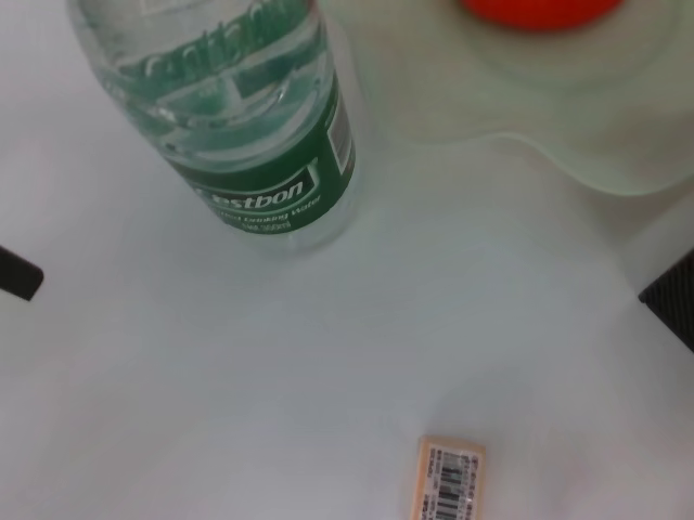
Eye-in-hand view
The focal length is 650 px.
Ranking the spot at pixel (296, 229) and the spot at pixel (266, 174) by distance from the camera, which comes out farther?
Answer:
spot at pixel (296, 229)
Camera distance of the spot at pixel (412, 352) (centimeters)?
Answer:
24.2
Estimate the true distance between the eraser at pixel (449, 477) and the spot at pixel (269, 406). [centimeters]
Answer:
6.9
Checking: how far is the eraser at pixel (449, 477) from my camera right now (centimeters)?
Answer:
21.7
